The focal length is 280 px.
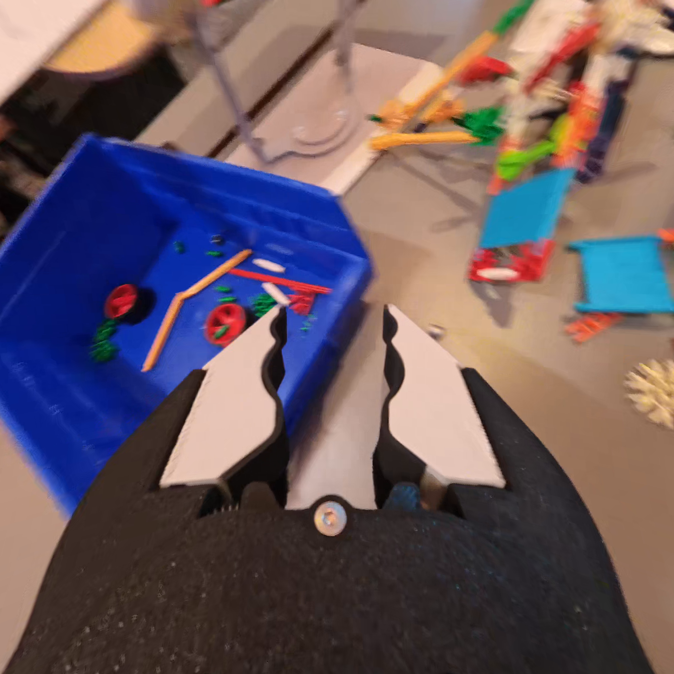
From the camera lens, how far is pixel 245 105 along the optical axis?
14.79 inches

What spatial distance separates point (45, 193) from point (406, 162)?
0.33 metres

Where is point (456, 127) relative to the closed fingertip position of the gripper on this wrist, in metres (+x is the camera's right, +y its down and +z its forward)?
(0.112, -0.181, 0.113)

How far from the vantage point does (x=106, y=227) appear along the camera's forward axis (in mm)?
294

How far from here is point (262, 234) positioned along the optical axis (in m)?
0.24

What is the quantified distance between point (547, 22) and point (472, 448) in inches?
15.94

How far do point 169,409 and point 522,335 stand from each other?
0.21 meters

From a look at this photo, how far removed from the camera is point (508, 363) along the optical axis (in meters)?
0.20

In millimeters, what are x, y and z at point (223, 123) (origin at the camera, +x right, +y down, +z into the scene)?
(-152, -286, 379)

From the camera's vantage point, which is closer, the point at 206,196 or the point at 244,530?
the point at 244,530

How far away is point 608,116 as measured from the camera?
0.488 feet

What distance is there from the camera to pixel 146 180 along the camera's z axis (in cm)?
28.0

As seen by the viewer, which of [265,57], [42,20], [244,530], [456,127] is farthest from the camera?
[265,57]

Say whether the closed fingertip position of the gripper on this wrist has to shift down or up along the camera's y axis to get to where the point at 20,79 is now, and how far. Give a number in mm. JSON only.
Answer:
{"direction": "up", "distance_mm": 121}

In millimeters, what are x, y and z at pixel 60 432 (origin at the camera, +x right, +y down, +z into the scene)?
(-185, 64, 189)

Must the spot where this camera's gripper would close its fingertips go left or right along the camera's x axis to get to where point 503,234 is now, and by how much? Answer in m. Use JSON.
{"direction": "right", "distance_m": 0.110}

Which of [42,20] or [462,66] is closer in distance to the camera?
[42,20]

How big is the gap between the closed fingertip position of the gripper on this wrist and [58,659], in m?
0.13

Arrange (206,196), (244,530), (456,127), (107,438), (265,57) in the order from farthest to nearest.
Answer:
(265,57) > (456,127) > (206,196) > (107,438) > (244,530)

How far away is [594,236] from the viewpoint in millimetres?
203

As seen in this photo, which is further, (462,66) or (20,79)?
(462,66)

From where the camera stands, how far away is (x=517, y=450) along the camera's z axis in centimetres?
6.7

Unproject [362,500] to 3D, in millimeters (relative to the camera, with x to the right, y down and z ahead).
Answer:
(18, 115, 199)

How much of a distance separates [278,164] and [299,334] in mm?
207

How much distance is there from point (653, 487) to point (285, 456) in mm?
213

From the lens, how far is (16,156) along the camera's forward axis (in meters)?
1.25

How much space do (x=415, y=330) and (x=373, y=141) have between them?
0.776 feet
